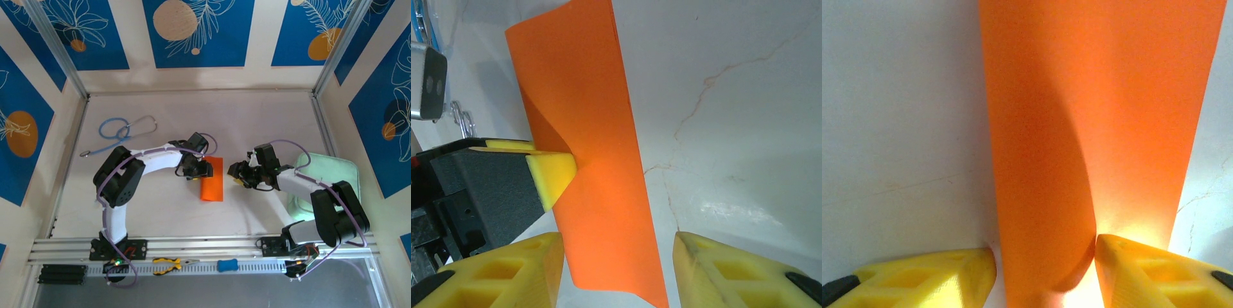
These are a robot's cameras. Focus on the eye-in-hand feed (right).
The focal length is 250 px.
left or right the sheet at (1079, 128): right
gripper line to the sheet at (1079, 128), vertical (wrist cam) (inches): up 1.8
